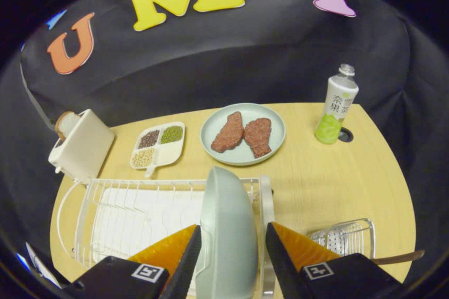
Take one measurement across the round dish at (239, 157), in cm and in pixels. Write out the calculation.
Physical size ≈ 22.3 cm
Opposite edges: (200, 134), (285, 134)
Size in the image = 285 - 200 = 85 px
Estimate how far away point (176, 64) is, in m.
0.447
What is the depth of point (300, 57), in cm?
43.3
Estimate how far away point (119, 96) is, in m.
0.512
